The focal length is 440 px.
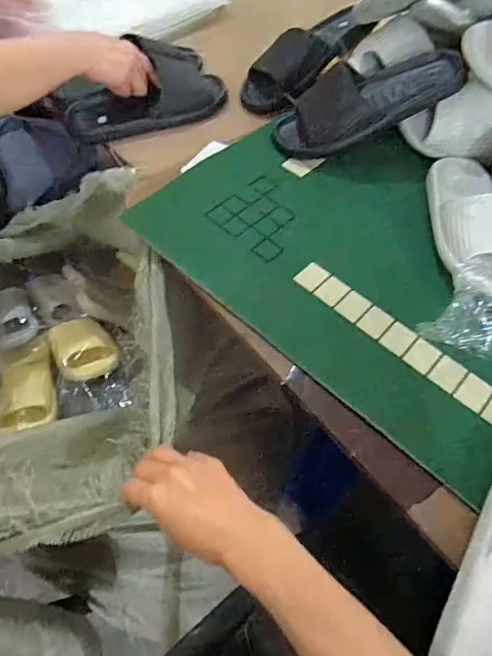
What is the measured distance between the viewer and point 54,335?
770 mm

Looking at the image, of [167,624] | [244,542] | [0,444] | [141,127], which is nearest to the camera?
[244,542]

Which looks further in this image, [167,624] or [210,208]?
[167,624]

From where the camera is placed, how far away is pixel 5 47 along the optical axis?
57.1cm

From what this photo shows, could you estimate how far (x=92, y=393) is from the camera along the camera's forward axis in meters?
0.697

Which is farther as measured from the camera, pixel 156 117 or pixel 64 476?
pixel 156 117

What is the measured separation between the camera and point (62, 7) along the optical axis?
2.855 feet

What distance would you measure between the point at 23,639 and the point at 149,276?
1.611ft

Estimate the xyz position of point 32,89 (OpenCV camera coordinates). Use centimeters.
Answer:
(-29.4, -32.8, 60.4)

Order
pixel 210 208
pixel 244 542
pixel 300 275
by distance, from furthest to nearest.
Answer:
pixel 210 208 > pixel 300 275 > pixel 244 542

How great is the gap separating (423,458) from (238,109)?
2.047 feet

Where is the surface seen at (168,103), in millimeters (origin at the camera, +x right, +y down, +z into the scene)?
(-127, -369, 722)

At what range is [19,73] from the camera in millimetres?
589

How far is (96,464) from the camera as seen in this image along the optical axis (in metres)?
0.485

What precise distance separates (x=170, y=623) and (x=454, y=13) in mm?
1072

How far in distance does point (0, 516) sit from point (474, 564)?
39.4cm

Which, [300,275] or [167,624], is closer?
[300,275]

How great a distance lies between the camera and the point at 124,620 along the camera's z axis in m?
0.806

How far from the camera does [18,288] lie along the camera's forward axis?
836 mm

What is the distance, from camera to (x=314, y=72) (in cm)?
67.2

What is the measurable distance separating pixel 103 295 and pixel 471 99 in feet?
2.260

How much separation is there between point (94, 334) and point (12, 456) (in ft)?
1.253

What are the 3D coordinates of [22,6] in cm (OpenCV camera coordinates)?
(-43.5, -62.5, 85.3)
